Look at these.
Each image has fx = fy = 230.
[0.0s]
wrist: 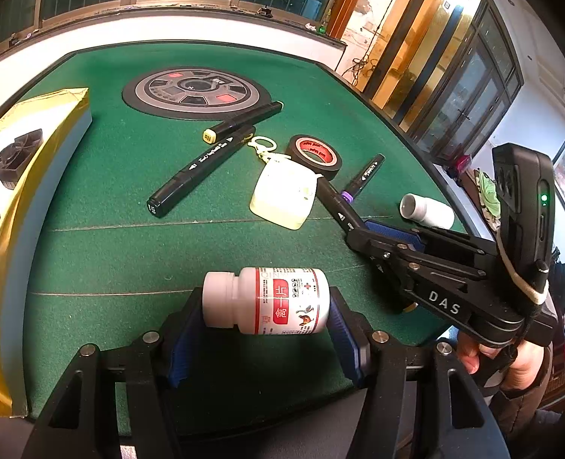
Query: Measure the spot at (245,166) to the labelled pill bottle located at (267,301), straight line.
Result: 0.133 meters
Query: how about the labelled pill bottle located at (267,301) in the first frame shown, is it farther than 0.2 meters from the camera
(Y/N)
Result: N
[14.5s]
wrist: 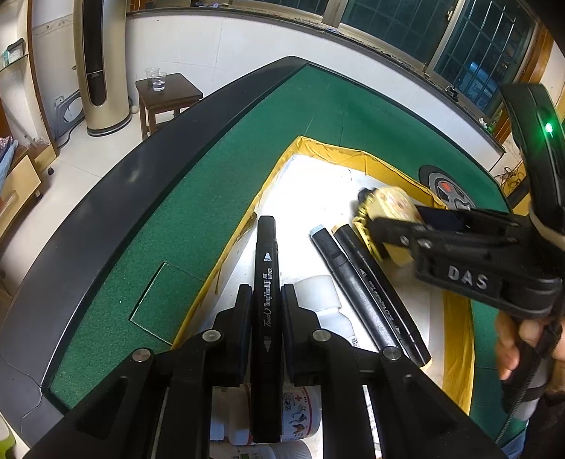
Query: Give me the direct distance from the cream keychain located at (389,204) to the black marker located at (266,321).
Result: 0.114 meters
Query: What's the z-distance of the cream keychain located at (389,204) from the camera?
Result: 0.150 meters
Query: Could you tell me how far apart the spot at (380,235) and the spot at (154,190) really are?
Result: 0.168 meters
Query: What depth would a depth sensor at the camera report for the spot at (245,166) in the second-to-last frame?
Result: 0.195 meters
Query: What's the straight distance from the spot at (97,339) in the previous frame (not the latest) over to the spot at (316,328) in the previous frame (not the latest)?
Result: 0.116 meters
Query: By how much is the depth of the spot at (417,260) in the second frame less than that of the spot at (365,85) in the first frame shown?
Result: 1.236 meters
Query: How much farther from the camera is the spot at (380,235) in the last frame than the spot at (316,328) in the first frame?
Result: 0.046 meters
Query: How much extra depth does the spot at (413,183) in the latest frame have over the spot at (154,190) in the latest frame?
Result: 0.040 meters
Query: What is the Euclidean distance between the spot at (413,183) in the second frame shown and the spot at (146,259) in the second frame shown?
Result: 0.233 meters
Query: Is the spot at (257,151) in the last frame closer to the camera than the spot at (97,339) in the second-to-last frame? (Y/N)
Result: N
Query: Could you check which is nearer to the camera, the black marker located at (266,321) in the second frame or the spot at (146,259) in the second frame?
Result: The black marker located at (266,321) in the second frame
